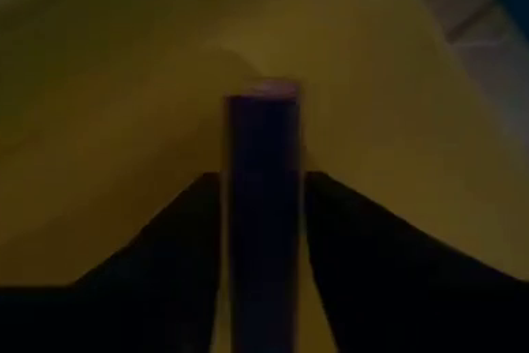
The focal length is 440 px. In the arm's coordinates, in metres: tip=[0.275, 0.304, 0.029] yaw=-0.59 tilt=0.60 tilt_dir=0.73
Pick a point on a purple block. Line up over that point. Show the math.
Purple block: at (259, 192)
Where the gripper would land: (263, 191)
Error right in the picture ≈ -0.004 m
Error up in the picture ≈ -0.001 m
Picture right, in the arm's axes = (cos(yaw), sin(yaw)) = (cos(-0.59), sin(-0.59)) = (0.831, -0.556)
Picture up, in the arm's axes = (-sin(yaw), cos(yaw)) = (0.556, 0.831)
Move = error right × picture right + error up × picture up = -0.004 × (0.831, -0.556) + (-0.001) × (0.556, 0.831) = (-0.004, 0.001) m
New position = tip + move = (0.275, 0.304) + (-0.004, 0.001) = (0.271, 0.305) m
Distance to move = √((-0.004)² + 0.001²) = 0.004 m
Lined up to begin with (within 0.02 m)? 0.004 < 0.02, so yes
